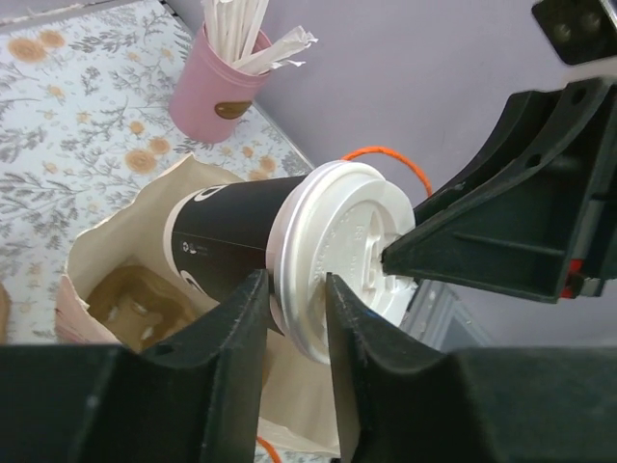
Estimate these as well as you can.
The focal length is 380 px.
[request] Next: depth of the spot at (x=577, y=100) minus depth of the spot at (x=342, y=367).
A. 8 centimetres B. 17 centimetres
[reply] A
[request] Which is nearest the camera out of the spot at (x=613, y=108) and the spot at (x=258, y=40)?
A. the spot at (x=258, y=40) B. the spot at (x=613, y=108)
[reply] B
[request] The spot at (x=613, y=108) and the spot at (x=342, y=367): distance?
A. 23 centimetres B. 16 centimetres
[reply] B
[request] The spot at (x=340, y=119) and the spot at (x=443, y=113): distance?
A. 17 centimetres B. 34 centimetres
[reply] A
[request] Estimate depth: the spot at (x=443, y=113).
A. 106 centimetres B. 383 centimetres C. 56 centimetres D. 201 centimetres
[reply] C
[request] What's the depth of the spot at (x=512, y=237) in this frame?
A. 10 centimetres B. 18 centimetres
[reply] B
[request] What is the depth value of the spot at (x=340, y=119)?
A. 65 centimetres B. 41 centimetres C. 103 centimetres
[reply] A
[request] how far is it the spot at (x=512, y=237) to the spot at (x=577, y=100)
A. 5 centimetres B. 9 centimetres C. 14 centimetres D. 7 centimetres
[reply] D
